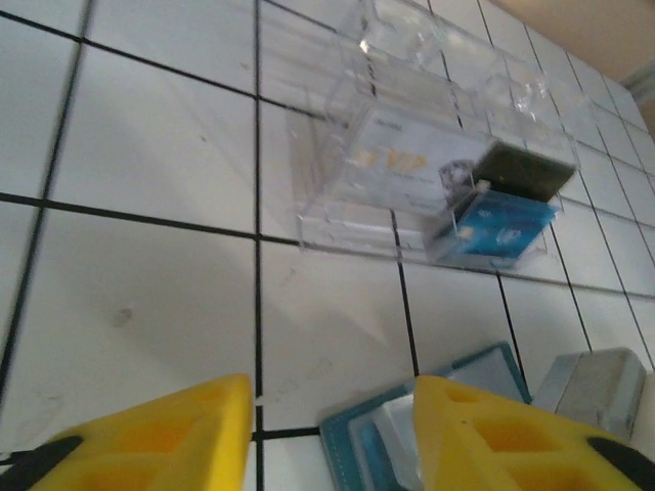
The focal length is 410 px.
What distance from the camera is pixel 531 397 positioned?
11.05 inches

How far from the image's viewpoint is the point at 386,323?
0.244 metres

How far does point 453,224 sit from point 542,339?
13.2cm

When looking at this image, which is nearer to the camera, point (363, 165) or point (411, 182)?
point (363, 165)

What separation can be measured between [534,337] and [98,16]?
1.184 feet

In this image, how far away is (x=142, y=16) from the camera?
24.0 centimetres

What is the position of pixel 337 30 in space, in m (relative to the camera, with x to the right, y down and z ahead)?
(0.010, -0.181, 0.334)

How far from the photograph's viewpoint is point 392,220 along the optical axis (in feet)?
0.923

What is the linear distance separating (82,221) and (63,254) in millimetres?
17

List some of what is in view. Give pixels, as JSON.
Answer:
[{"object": "clear tray", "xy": [379, 153]}]

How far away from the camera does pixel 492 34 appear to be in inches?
19.55

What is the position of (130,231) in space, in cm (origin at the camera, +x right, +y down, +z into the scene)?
(-9.2, -0.8, 18.9)

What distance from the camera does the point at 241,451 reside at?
79mm

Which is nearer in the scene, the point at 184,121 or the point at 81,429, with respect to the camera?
the point at 81,429

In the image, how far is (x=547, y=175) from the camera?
276 millimetres

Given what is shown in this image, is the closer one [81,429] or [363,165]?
[81,429]

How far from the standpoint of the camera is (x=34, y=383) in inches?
5.92

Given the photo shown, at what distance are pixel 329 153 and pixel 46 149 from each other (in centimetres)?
13.5
